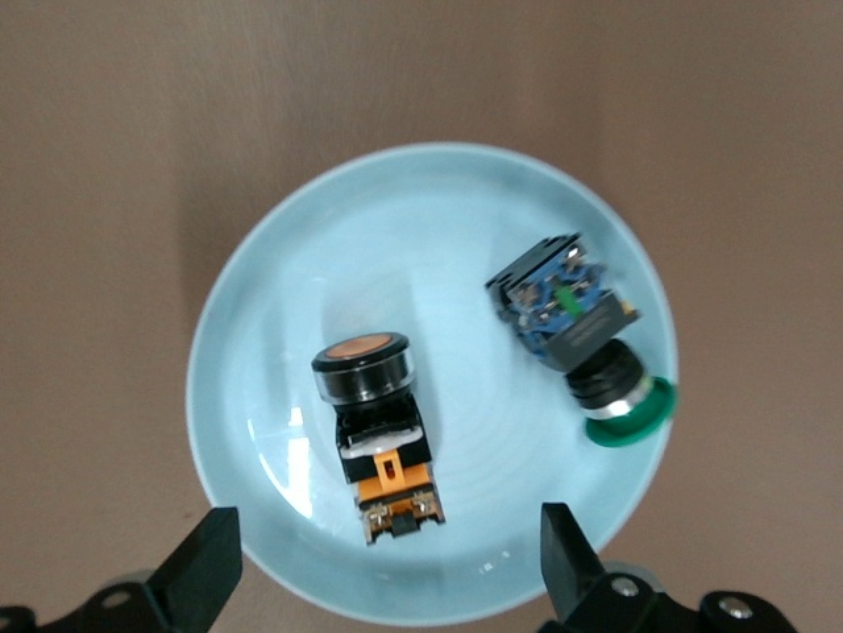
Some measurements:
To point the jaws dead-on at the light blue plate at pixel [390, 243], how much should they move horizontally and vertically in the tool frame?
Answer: 0.3 cm left, 8.9 cm up
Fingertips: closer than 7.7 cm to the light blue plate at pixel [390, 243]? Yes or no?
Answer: No
